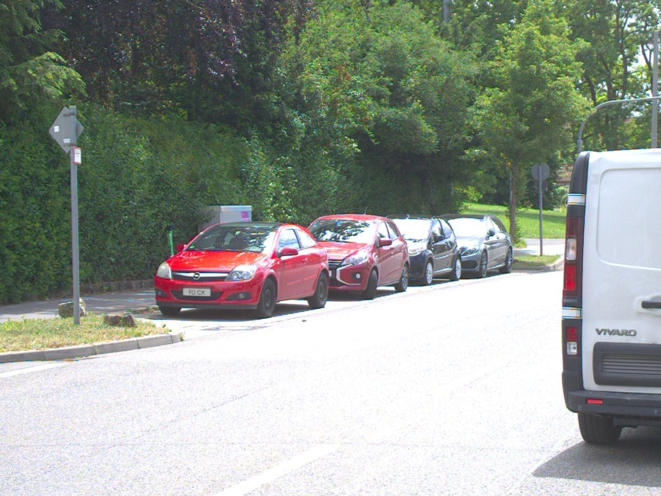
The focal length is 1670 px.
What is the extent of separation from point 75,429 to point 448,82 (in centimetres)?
3284

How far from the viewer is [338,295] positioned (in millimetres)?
27386

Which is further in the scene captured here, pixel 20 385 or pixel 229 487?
pixel 20 385

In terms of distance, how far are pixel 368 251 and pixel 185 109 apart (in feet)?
31.4

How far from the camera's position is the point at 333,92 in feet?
130

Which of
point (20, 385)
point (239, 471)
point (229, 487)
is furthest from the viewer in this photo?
point (20, 385)

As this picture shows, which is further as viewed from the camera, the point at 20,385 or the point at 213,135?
the point at 213,135

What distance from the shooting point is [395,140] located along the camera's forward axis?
44.6 meters

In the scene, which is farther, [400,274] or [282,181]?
[282,181]

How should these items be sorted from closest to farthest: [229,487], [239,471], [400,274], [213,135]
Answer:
[229,487]
[239,471]
[400,274]
[213,135]

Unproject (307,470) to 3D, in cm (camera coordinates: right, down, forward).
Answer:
(-13, 129, 973)

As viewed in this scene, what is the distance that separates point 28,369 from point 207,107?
823 inches

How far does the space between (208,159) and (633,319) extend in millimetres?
24417

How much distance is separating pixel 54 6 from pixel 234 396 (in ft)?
45.8

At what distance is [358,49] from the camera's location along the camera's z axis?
143 feet

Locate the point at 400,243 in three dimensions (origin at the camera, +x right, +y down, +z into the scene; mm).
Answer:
(1286, -83, 30448)

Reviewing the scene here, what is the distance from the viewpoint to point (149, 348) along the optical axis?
19480 millimetres

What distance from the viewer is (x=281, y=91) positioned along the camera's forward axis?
38.5 metres

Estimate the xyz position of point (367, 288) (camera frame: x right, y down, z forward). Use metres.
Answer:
(0.65, 0.71, 29.48)

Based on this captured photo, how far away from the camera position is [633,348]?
9936 mm

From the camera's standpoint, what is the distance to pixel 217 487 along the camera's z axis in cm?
912

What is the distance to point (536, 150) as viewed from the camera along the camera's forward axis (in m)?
44.1

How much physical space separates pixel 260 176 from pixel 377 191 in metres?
7.45
